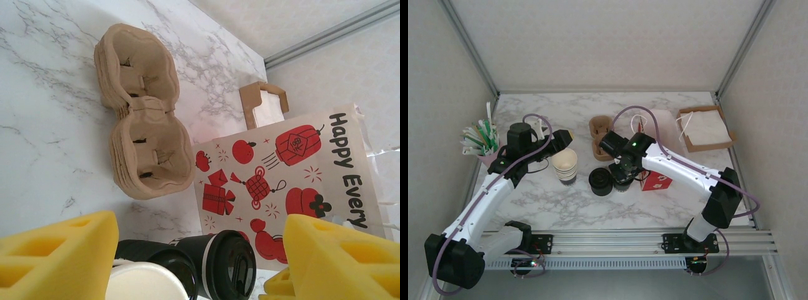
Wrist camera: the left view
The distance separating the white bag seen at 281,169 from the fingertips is 268 mm.
